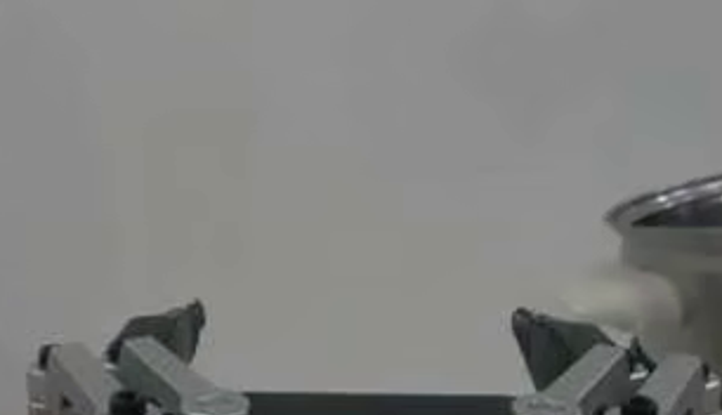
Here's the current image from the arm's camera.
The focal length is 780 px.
Distance of pixel (404, 83) from the lens? I need it in millimeters. 685 mm
For this image, is pixel (81, 269) less than 400 mm away from the camera? Answer yes or no. No
How far do you reckon pixel (81, 269) is from pixel (510, 203)? I need it in millimeters. 392 mm
Depth reading at pixel (123, 251)? I need it in millimeters. 701 mm
Depth reading at pixel (510, 203)? I need it in millimeters. 701 mm
What depth would a depth sensor at the camera report for pixel (567, 116)? I need it in millimeters. 694 mm
Which is at a greater distance from the camera, pixel (355, 380) or pixel (650, 211)? Pixel (355, 380)
